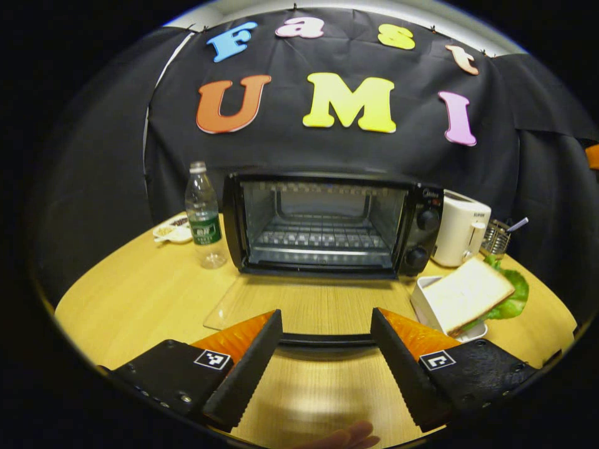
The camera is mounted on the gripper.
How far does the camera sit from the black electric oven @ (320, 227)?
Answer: It's about 43.5 cm away.
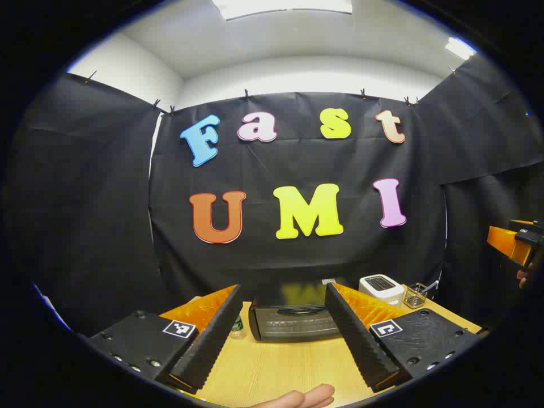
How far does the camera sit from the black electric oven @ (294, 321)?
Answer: It's about 40.3 cm away.
